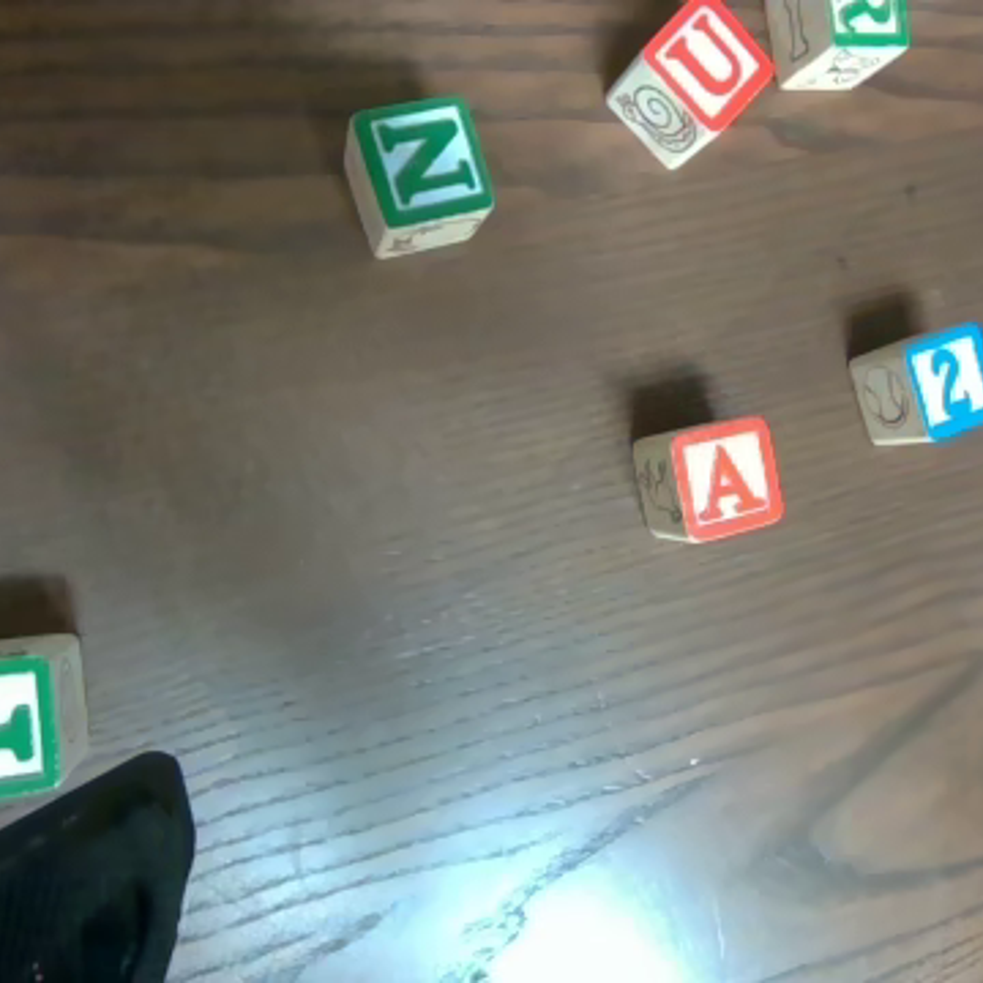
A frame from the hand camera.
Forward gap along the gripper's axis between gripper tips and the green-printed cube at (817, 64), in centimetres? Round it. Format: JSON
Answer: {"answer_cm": 22}
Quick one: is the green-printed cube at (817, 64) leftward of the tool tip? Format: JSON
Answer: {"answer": false}
